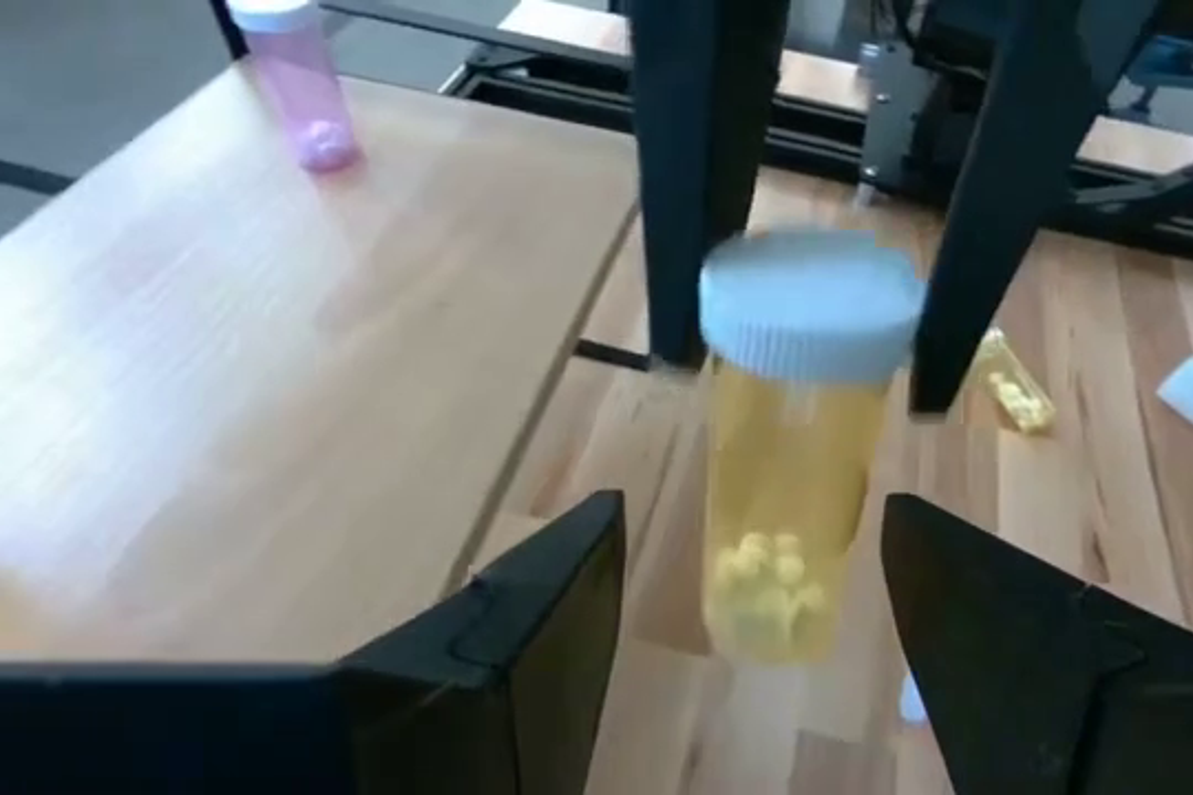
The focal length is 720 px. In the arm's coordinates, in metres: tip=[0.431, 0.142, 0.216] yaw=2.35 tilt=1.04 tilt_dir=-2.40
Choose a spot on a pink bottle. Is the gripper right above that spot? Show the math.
Pink bottle: at (303, 96)
Where the gripper would land: (722, 696)
Offset right in the image ≈ -0.154 m
Offset up in the image ≈ 0.197 m
Image right, in the arm's axes = (cos(yaw), sin(yaw)) = (cos(2.35), sin(2.35)) = (-0.703, 0.711)
Image up, in the arm's axes = (-sin(yaw), cos(yaw)) = (-0.711, -0.703)
Move = offset right × image right + offset up × image up = -0.154 × (-0.703, 0.711) + 0.197 × (-0.711, -0.703) = (-0.032, -0.248) m
Target = tip + move = (0.431, 0.142) + (-0.032, -0.248) = (0.399, -0.106) m
Length of the move = √((-0.032)² + (-0.248)²) = 0.250 m
Lined up (within 0.02 m)? 0.250 ≥ 0.02, so no
